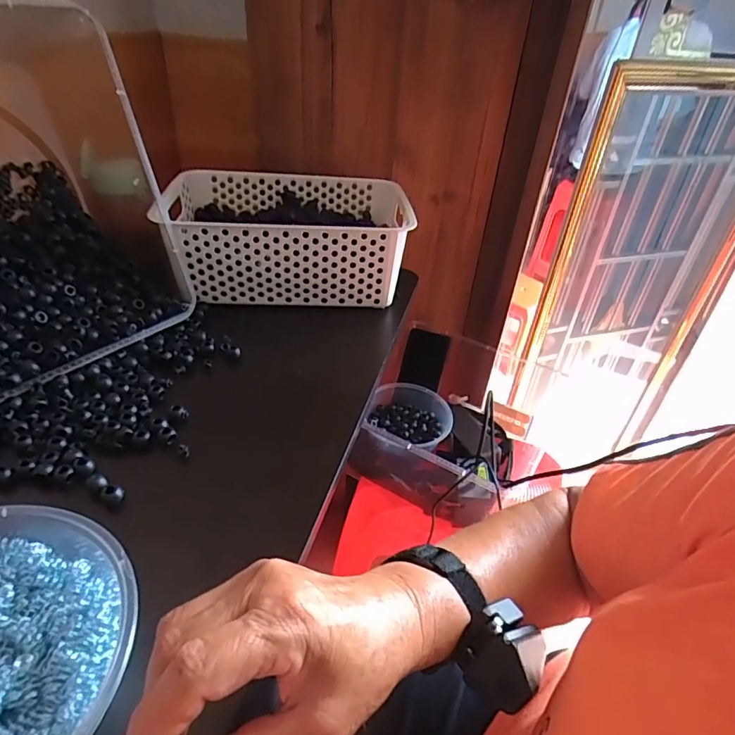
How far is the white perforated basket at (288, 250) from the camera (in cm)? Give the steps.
Opposite edges: (165, 211), (416, 223)
Physical size ≈ 33.8 cm
Apparent size = √((416 − 165)² + (223 − 211)²) = 251 px
Focal length ≈ 490 px
Distance from the camera = focal length × physical size / apparent size = 490 × 33.8 / 251 = 66.0 cm
